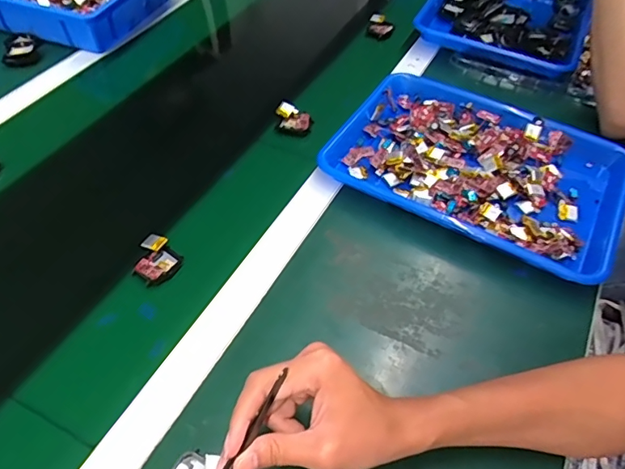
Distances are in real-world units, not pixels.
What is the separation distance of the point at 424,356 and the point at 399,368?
27mm

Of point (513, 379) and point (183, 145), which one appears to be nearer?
point (513, 379)

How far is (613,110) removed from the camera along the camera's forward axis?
0.691 meters

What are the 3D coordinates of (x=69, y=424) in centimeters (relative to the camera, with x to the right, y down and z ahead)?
(-20.6, 16.1, 40.2)

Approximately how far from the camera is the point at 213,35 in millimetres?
2627

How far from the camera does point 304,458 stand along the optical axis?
313 mm

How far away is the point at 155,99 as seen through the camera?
1.326 metres

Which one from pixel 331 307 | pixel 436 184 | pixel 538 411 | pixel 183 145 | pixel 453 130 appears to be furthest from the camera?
pixel 183 145

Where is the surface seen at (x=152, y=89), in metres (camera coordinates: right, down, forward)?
(-0.420, -0.377, 1.314)

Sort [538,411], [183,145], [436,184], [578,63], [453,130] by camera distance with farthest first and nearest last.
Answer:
[183,145] → [578,63] → [453,130] → [436,184] → [538,411]

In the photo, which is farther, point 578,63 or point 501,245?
point 578,63

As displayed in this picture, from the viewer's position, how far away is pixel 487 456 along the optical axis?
0.388 metres

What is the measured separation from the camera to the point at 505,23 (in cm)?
81.3

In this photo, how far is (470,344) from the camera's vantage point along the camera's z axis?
47.1cm

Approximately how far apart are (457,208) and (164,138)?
3.166 ft

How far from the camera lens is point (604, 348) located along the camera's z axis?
797mm

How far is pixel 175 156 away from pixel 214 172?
0.398ft

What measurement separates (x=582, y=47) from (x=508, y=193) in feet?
1.290

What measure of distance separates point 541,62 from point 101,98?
0.652 meters

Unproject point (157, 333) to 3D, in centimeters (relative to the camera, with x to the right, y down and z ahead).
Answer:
(-15.0, 9.6, 46.8)

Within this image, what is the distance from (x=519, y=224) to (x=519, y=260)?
4.7 cm

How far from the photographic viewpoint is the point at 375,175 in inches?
23.58

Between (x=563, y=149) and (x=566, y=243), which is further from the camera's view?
(x=563, y=149)
